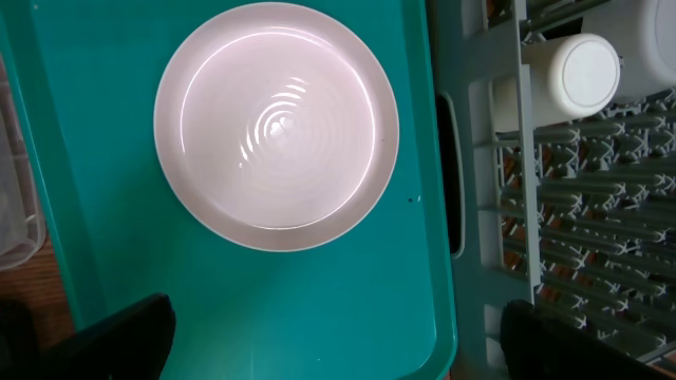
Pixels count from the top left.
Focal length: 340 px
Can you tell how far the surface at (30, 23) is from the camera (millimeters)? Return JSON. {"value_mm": 219}
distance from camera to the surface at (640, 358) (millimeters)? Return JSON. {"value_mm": 374}
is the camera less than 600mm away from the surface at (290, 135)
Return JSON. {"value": true}
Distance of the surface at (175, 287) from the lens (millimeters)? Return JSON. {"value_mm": 264}
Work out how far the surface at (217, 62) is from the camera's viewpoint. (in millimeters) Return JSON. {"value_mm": 253}
